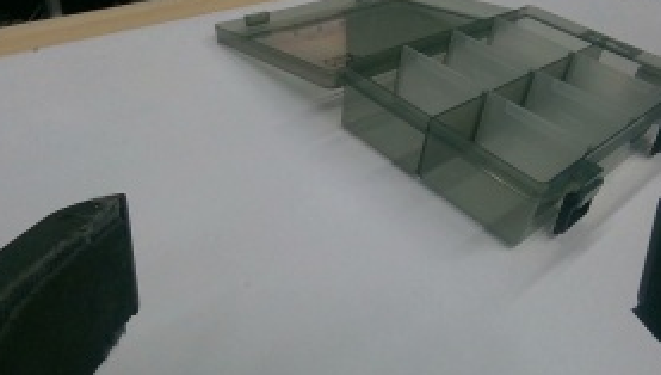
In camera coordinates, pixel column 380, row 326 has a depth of 21 cm.
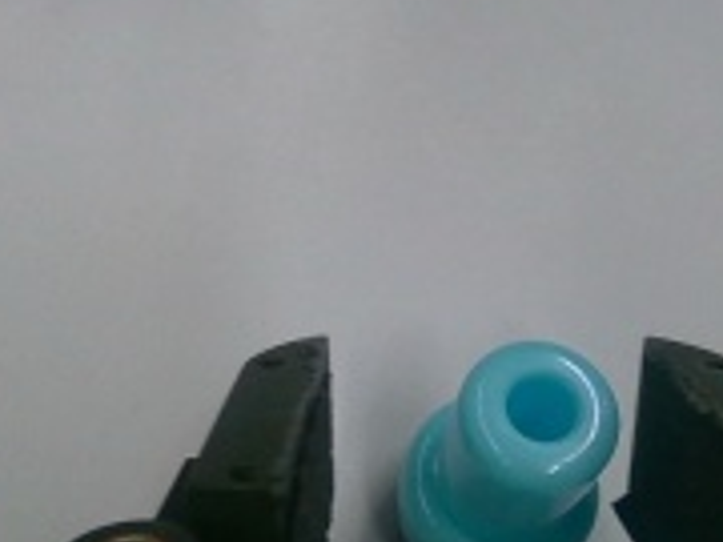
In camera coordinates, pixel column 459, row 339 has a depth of 14 cm.
